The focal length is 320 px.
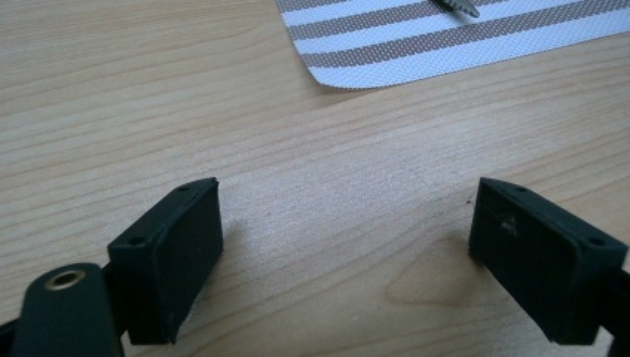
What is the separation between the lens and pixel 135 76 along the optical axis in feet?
0.45

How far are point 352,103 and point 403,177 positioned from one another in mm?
38

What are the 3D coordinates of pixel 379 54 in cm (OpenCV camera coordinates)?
(2.8, -5.5, 14.3)

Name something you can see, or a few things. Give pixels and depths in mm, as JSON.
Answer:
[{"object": "striped placemat", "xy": [416, 39], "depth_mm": 148}]

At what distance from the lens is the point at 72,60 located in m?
0.14

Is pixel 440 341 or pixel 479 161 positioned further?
pixel 479 161

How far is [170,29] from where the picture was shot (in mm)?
152

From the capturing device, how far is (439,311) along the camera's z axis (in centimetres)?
9.4

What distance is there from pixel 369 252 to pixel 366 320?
0.02 meters

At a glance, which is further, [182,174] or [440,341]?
[182,174]

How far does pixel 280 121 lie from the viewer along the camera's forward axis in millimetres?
126

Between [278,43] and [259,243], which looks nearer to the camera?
[259,243]

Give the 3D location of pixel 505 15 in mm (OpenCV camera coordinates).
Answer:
(93, -80, 156)

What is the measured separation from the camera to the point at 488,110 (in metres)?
0.13

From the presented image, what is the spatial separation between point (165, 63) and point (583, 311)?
161 mm

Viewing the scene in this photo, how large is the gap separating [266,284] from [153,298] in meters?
0.04

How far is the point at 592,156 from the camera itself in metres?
0.12

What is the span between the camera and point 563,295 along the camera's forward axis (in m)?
0.06
